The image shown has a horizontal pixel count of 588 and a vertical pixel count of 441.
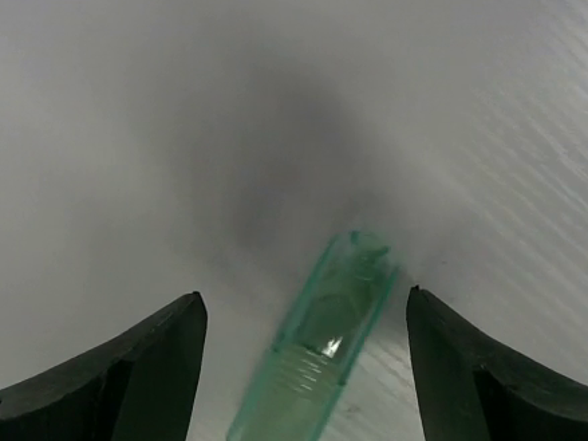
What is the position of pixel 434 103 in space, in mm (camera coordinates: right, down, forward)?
(36, -30, 134)

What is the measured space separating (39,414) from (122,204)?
108mm

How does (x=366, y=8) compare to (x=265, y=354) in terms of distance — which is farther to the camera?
(x=265, y=354)

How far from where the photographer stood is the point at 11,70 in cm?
16.9

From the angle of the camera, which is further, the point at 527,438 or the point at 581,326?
the point at 581,326

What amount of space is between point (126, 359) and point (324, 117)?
0.081 meters

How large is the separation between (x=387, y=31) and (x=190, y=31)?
0.178 feet

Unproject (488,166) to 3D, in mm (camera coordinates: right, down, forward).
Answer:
(50, -14, 134)

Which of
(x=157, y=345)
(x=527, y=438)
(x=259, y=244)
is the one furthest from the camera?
(x=259, y=244)

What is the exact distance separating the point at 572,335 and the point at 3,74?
18.6 centimetres

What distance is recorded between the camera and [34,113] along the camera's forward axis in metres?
0.171

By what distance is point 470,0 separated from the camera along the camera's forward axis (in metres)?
0.126

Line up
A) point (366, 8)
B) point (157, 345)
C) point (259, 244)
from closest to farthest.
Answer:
point (157, 345) < point (366, 8) < point (259, 244)

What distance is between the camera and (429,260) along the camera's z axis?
0.477 feet

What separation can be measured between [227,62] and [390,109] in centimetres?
4.7

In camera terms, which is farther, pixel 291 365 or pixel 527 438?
pixel 291 365

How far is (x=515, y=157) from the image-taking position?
13.2 cm

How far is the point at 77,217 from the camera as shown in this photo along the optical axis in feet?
0.579

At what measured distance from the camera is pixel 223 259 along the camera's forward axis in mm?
164

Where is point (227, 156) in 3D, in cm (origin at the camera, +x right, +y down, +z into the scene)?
(-1.9, -1.9, 15.5)

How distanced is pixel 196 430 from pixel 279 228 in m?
0.083

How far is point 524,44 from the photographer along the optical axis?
12.5cm

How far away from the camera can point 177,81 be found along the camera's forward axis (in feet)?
0.504
